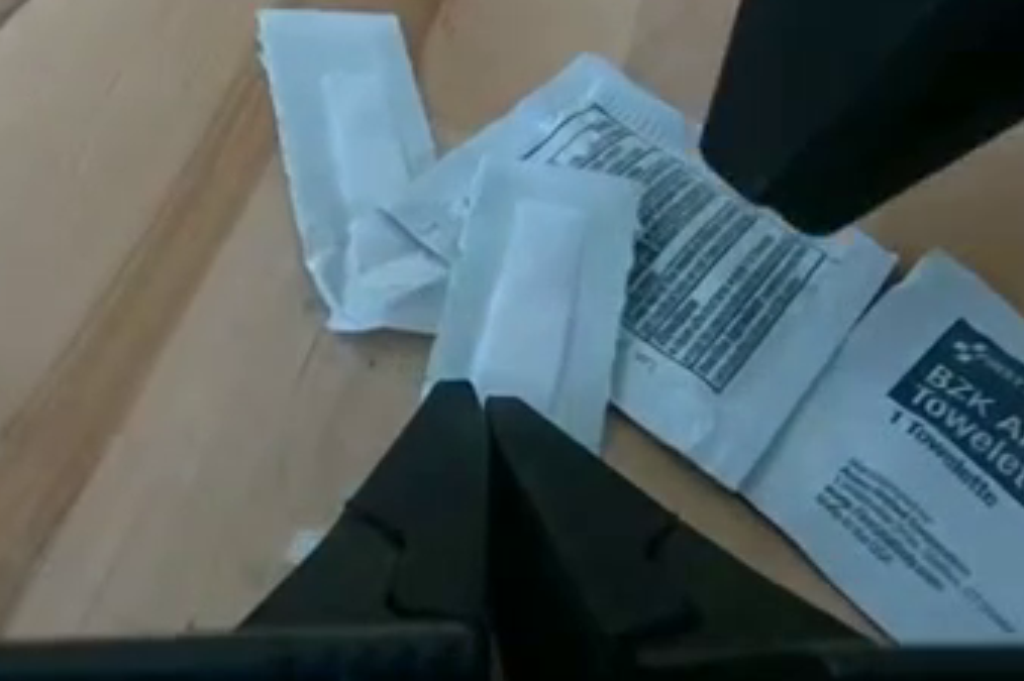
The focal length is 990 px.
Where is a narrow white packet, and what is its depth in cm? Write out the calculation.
Location: (537, 286)
Edges: (451, 288), (618, 316)
Span in the image = √((618 − 451)² + (316 − 288)²) = 169 px
Real span ≈ 2.1 cm
Distance = focal length × real span ÷ span in the image = 990 × 2.1 ÷ 169 = 12.3 cm
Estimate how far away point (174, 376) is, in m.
0.110
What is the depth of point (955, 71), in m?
0.095
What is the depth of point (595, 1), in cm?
16.5
